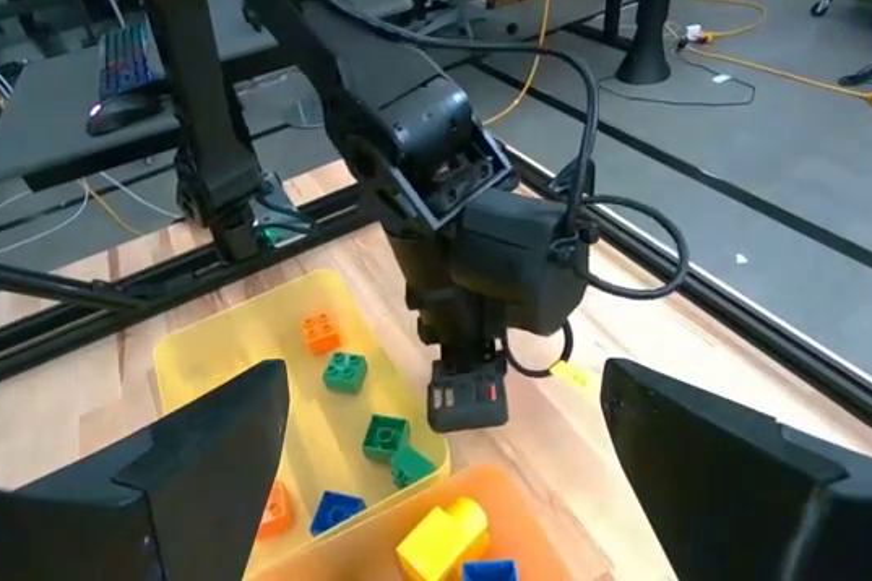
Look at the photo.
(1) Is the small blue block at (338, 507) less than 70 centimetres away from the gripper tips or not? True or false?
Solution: true
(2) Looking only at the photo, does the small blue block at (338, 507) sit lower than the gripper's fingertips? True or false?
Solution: true
